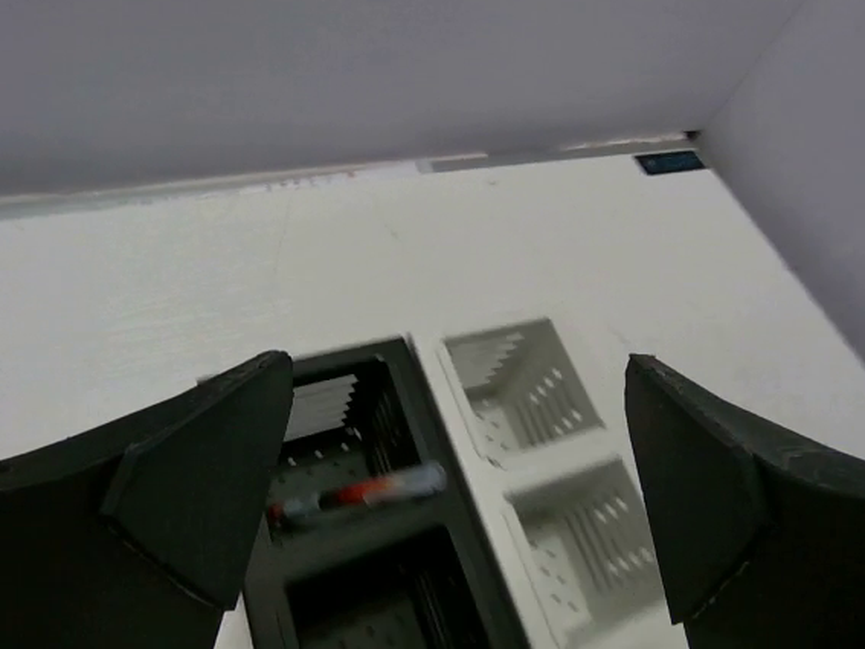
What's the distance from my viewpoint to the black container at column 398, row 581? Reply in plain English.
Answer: 358 mm, roughly.
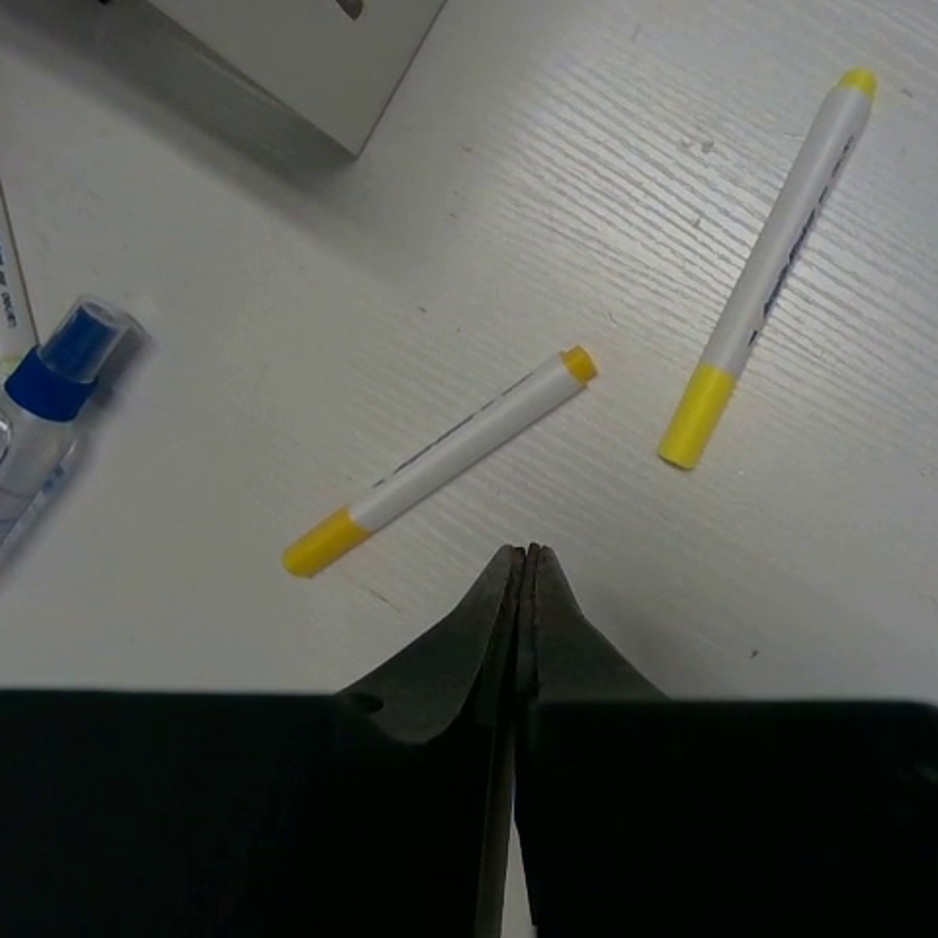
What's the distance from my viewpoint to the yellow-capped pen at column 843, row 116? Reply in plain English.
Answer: 217 mm, roughly.
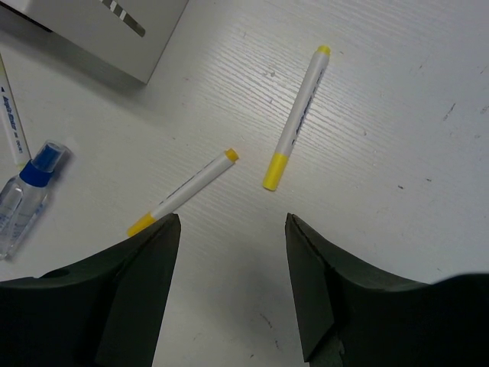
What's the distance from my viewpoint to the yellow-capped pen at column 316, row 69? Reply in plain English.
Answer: 239 mm, roughly.
